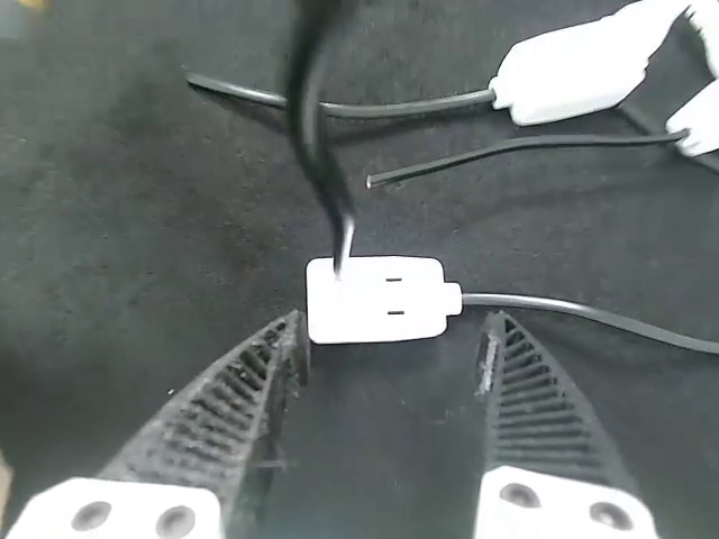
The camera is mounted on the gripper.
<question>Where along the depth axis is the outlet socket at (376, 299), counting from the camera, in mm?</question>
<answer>176 millimeters.</answer>
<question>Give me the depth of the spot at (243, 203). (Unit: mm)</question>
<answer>202 millimeters from the camera.</answer>
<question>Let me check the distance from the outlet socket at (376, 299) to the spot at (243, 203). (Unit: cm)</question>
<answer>I get 6.8 centimeters.</answer>
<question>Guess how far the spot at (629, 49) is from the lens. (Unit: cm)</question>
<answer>I'd say 19.1 centimeters.</answer>
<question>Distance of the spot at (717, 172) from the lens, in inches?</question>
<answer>About 8.3 inches from the camera.</answer>
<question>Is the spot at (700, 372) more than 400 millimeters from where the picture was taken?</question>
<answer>No</answer>
